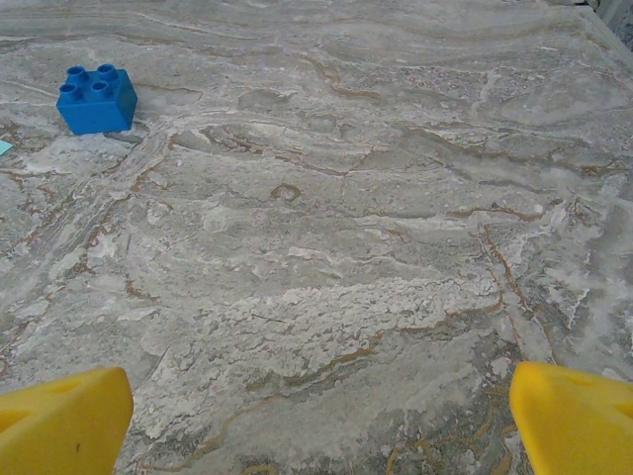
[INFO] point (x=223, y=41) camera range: 27.6 centimetres
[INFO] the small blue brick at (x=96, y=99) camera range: 20.5 centimetres
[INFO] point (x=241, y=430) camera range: 13.1 centimetres
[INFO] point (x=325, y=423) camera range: 13.3 centimetres
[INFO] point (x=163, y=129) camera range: 22.1 centimetres
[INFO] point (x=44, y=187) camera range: 19.5 centimetres
